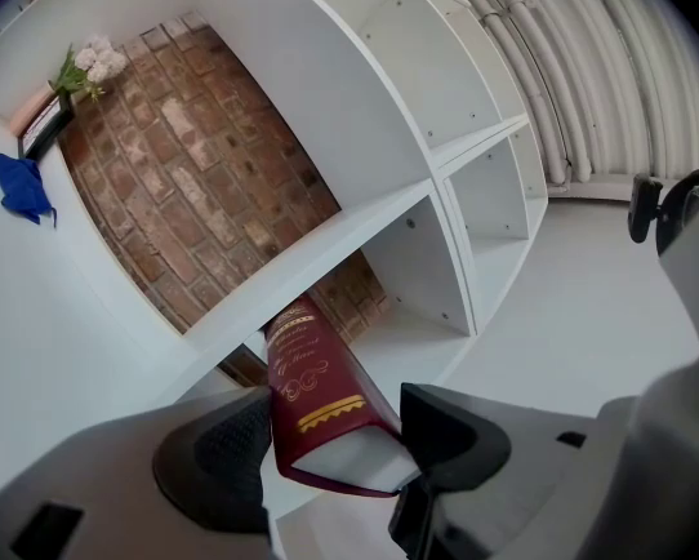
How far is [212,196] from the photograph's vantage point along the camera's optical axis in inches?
13.13

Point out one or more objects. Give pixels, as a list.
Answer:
- book (314,391)

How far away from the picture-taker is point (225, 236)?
14.12 inches

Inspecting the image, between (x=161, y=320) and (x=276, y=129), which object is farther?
(x=276, y=129)

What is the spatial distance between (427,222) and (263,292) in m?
0.201

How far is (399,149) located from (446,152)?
61mm

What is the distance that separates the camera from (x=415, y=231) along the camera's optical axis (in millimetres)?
254

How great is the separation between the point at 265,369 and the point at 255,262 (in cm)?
26.9

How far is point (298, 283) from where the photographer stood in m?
0.149

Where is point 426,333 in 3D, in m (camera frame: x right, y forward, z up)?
(0.148, 0.353, -0.101)

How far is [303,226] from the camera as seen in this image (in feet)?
1.423

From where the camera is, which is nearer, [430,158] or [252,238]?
[430,158]

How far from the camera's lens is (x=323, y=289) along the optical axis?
1.574 feet

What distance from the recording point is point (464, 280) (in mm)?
257

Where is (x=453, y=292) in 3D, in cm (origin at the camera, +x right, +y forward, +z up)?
(15.3, 27.0, -1.6)

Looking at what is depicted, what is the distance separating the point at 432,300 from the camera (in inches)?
12.76

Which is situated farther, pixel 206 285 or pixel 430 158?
pixel 206 285

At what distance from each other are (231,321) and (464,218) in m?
0.600
